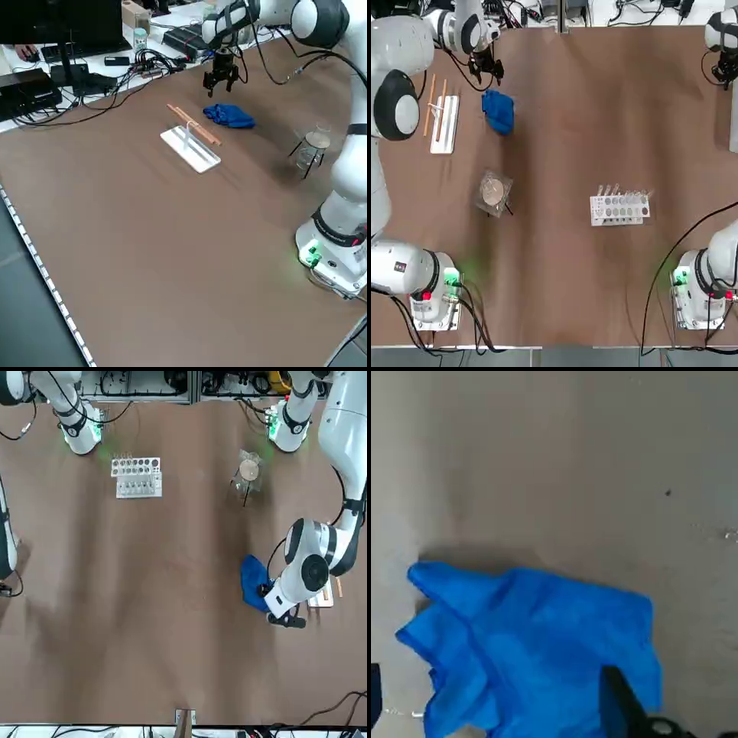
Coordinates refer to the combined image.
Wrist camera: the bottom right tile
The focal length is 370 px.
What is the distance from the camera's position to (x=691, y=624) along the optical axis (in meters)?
0.251

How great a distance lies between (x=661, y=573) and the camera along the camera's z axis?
0.240 m

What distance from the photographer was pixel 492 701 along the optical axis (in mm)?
215

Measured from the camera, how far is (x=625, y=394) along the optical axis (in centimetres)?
21.0

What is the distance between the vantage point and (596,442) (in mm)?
215

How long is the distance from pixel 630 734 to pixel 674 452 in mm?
169

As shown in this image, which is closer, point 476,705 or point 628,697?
point 628,697

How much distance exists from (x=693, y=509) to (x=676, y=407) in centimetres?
6.0

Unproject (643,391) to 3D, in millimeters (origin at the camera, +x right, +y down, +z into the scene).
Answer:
(49, -91, 211)

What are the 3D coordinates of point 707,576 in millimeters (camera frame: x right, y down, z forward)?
(94, 13, 243)

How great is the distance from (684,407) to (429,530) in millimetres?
163

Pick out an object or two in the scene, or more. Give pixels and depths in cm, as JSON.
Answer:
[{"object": "rag", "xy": [534, 663], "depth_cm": 21.2}]

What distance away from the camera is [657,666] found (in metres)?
0.245

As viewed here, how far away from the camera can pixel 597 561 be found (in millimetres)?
234

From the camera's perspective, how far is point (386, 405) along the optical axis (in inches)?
7.77

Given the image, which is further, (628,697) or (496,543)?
(496,543)

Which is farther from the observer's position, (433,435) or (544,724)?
(544,724)

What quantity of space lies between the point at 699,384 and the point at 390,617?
230 millimetres
